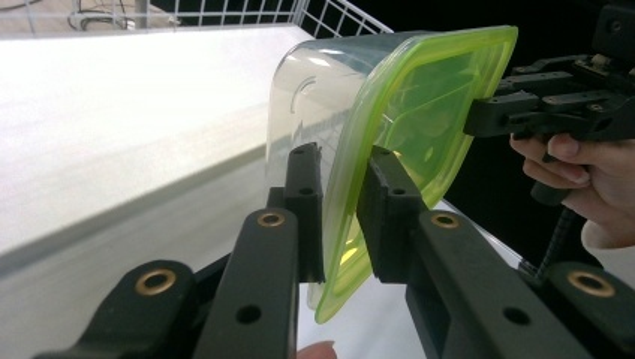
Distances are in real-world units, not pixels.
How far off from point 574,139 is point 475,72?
0.074 metres

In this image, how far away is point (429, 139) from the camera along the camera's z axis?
8.00 inches

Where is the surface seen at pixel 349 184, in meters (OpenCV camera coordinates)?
(0.010, 0.002, 0.102)

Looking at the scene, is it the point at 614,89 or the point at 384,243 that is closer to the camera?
the point at 384,243

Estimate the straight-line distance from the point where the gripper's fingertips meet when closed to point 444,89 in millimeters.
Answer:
109

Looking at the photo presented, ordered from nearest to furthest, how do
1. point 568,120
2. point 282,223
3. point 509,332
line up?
point 509,332 < point 282,223 < point 568,120

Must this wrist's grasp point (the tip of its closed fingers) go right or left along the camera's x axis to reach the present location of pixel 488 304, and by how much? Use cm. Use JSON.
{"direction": "right", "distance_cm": 2.3}

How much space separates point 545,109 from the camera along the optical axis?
190 mm

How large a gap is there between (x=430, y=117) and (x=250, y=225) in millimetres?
150

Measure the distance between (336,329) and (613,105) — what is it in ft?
1.023

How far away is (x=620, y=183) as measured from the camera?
0.219 metres

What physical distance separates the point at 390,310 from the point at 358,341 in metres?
0.064

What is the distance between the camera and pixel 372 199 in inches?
3.65

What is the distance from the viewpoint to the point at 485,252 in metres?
0.066

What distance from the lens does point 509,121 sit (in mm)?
191

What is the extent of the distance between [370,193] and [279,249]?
3.7 centimetres

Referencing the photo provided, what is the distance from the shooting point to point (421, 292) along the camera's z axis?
0.253 feet

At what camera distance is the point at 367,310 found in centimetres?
39.4

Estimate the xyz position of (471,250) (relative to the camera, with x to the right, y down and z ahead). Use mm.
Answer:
(32, 15, 67)

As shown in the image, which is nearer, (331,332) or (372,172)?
(372,172)

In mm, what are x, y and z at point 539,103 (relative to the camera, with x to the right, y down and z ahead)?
(134, -46, 195)

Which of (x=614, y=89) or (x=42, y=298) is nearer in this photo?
(x=614, y=89)

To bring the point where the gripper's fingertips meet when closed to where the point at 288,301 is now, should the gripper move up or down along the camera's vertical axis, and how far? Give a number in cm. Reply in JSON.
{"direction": "down", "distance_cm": 2.5}

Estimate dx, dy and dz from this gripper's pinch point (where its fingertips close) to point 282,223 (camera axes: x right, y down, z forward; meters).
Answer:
(-0.013, 0.015, -0.033)

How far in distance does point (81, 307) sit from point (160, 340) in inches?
11.92

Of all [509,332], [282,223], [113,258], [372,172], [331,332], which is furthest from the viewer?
[331,332]

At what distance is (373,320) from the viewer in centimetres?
38.7
